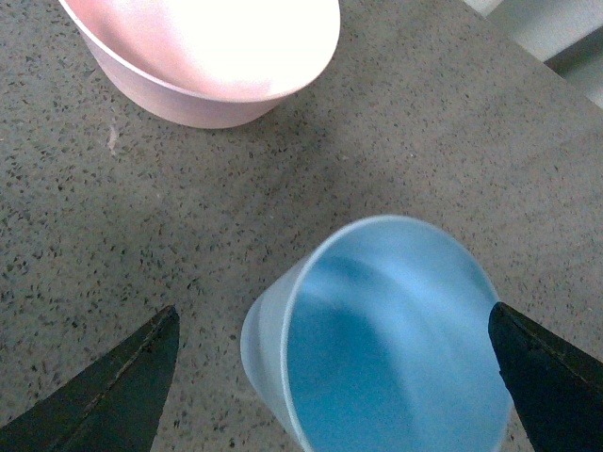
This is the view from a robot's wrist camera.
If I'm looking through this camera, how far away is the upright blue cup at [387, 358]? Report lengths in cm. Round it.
Approximately 15 cm
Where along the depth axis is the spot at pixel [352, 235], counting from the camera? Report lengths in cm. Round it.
Approximately 10 cm
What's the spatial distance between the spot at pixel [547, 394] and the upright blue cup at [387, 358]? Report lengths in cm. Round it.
Approximately 8 cm
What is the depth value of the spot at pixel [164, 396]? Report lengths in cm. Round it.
Approximately 9 cm
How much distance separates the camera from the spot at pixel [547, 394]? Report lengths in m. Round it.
Approximately 0.08 m
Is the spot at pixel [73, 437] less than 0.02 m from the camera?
No
